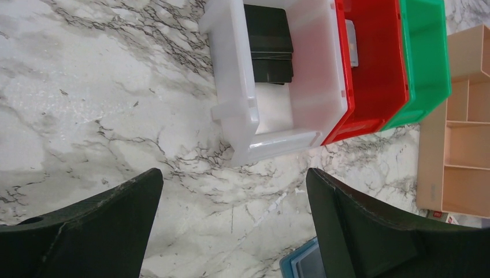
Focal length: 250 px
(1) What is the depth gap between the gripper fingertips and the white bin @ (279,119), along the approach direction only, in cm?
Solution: 14.1 cm
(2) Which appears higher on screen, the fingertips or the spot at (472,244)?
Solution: the fingertips
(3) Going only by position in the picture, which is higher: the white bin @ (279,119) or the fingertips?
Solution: the white bin @ (279,119)
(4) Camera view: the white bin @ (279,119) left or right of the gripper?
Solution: right
